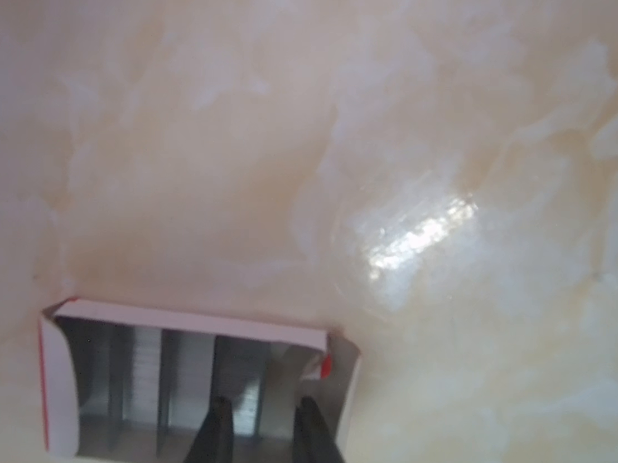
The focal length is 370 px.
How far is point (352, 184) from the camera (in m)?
0.088
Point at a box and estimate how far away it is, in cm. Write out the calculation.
Position in the image: (136, 368)
Edges: (41, 373), (349, 411)
Size in pixels = sqrt((349 - 41)^2 + (411 - 373)^2) = 310 px
Physical size: about 7.6 cm
Distance from the camera = focal length * physical size / size in pixels = 370 * 7.6 / 310 = 9.1 cm
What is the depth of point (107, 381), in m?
0.097
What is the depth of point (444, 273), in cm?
9.3
